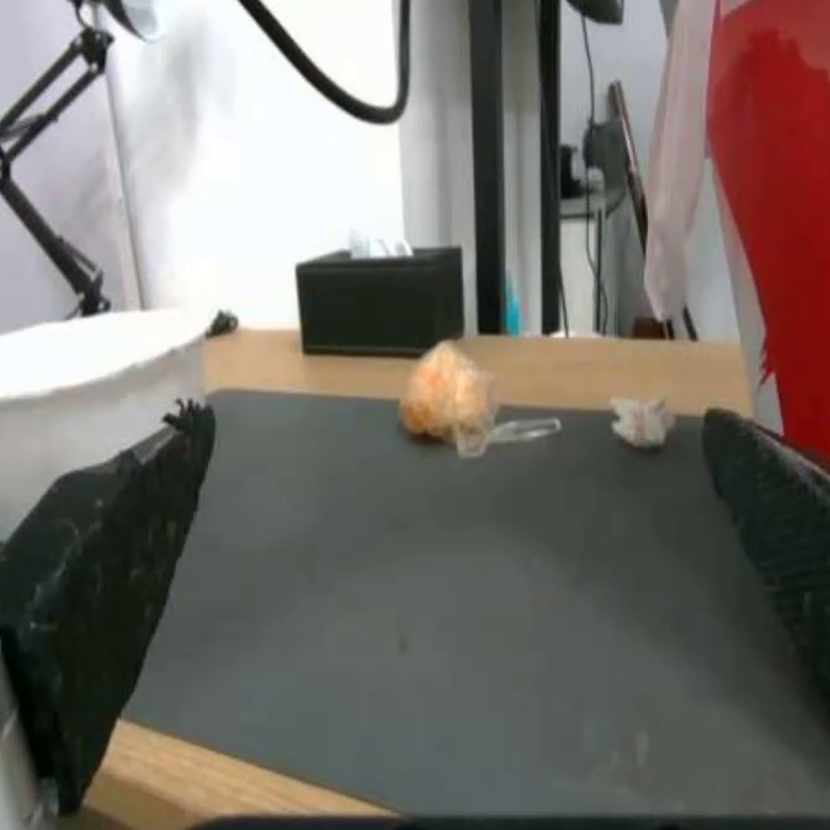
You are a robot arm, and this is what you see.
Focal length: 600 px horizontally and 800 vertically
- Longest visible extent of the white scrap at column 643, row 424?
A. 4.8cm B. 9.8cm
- A
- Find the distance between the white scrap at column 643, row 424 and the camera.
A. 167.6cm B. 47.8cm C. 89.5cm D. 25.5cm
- B
